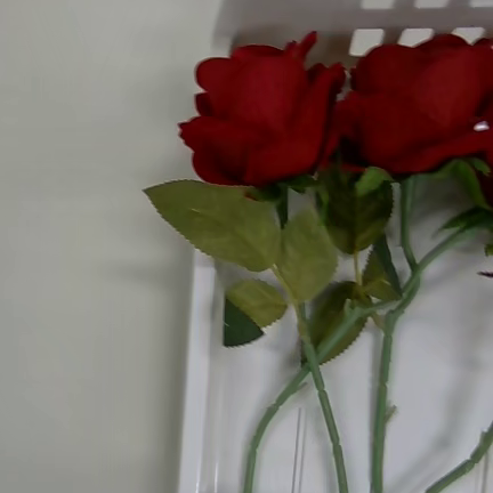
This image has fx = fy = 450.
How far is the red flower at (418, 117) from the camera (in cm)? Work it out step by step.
Real size ≈ 5.6 cm
Endpoints: (407, 47), (427, 170)
Size in the image = √((427 - 407)² + (170 - 47)²) = 125 px
Distance = focal length · real size / size in the image = 450 · 5.6 / 125 = 20.2 cm
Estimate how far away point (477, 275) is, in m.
0.262
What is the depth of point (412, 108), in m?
0.203
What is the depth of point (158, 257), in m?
0.300
